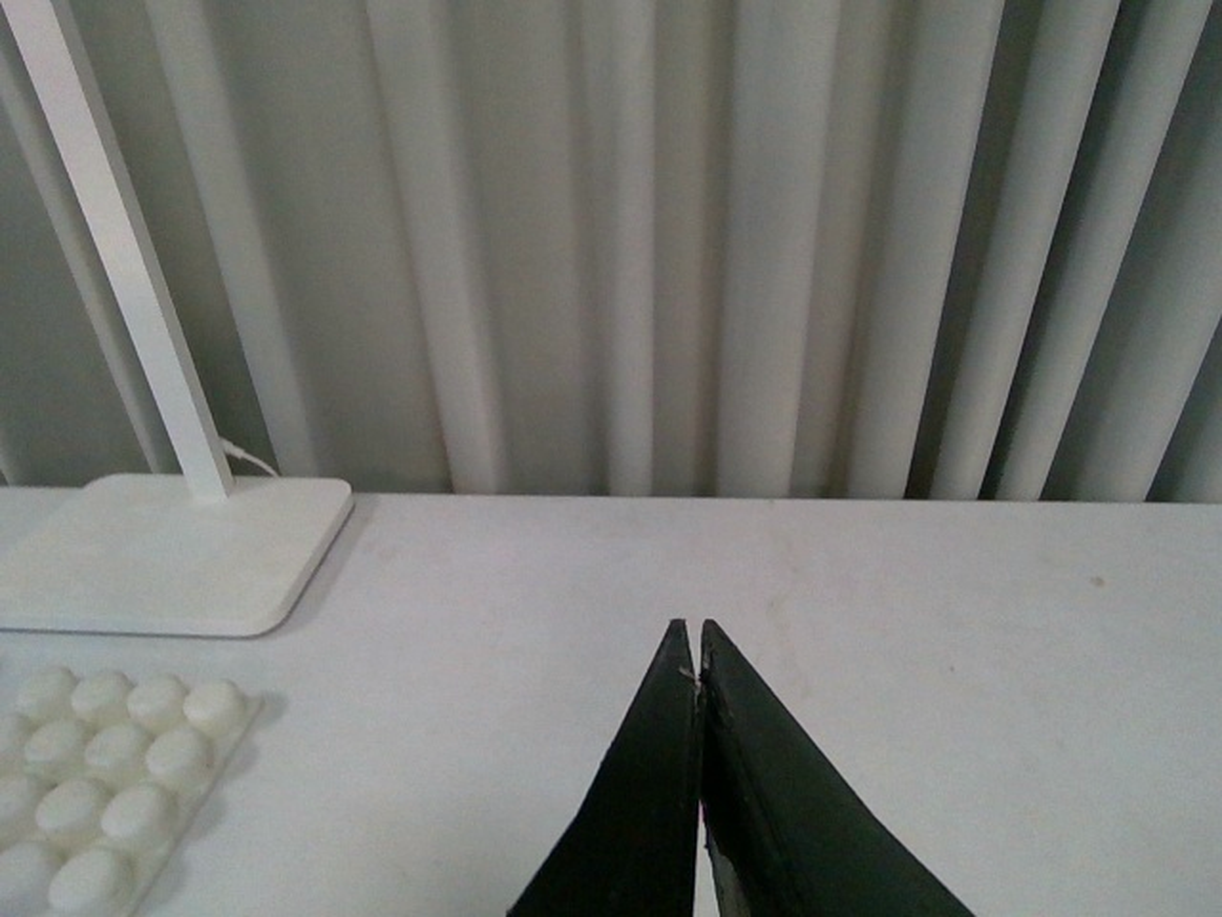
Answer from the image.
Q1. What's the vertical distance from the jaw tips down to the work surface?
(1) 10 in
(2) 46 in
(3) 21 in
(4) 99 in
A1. 1

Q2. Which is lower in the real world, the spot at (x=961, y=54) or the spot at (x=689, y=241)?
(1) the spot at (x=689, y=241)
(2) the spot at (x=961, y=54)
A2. 1

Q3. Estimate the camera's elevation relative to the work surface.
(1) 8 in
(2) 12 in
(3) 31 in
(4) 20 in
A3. 2

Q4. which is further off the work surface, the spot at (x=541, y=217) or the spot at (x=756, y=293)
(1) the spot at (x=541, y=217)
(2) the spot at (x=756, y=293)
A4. 1

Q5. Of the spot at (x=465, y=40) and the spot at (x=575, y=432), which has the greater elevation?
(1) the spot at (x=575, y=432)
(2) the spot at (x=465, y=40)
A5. 2

